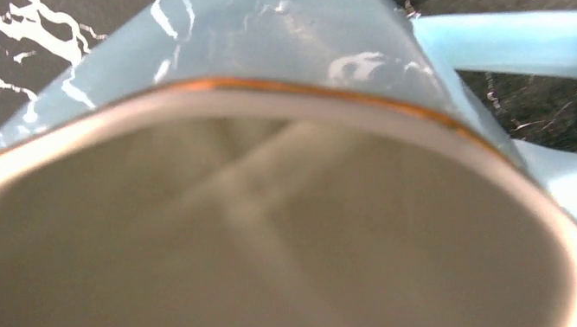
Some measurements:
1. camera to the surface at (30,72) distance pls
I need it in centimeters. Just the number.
16.0
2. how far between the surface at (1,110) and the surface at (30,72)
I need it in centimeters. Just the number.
3.2
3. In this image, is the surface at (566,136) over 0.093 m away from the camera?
yes
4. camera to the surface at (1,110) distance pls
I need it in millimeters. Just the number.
175
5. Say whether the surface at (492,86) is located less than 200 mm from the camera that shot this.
yes
